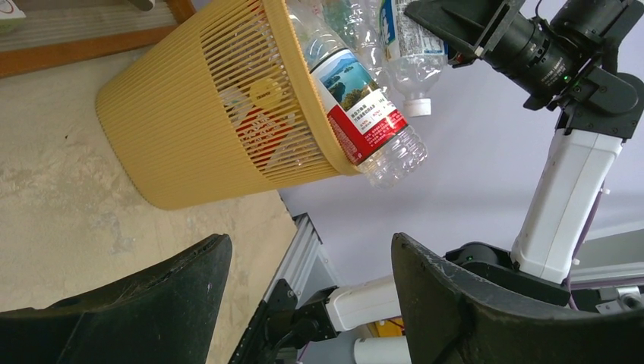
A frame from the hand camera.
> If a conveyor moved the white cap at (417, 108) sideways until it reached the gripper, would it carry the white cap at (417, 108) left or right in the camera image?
left
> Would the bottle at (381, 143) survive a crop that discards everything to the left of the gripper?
yes
